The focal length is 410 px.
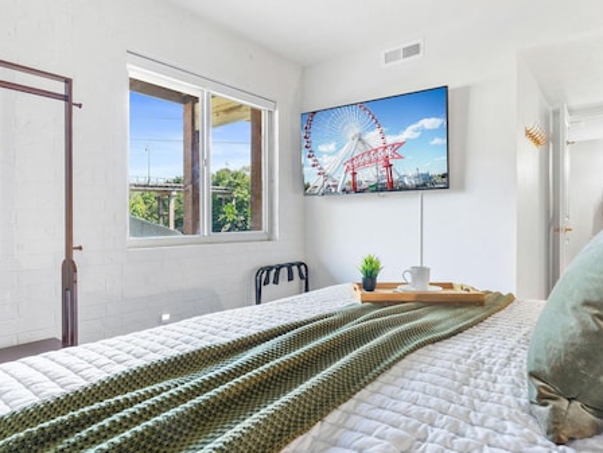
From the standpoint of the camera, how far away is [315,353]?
103cm

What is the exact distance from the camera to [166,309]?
2.79 meters

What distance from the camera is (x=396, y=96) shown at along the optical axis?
3.18 meters

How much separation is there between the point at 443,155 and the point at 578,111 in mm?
2249

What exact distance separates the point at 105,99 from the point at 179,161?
0.67m

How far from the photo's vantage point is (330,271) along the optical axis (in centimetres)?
377

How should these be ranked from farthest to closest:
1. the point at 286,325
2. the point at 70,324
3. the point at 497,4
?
the point at 497,4 → the point at 70,324 → the point at 286,325

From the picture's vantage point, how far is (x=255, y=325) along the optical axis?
138 cm

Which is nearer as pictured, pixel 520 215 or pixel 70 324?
pixel 70 324

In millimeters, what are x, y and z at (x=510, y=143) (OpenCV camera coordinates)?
(1474, -584, 2822)

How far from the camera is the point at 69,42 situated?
2323mm

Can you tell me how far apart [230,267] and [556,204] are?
3.30m

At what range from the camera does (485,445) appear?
0.67 metres

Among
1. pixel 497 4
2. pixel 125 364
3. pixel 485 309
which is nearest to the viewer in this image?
pixel 125 364

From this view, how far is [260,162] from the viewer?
366 centimetres

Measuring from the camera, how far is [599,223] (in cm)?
546

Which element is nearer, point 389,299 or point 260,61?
point 389,299

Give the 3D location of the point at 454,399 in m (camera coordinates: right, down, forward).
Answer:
(0.31, 0.35, 0.83)

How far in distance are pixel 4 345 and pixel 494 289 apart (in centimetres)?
300

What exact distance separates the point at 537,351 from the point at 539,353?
0.5 inches

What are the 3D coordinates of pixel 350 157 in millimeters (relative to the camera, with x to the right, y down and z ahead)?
(422, -595, 3462)

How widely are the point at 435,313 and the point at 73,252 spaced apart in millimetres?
1941

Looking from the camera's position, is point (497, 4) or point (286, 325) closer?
point (286, 325)
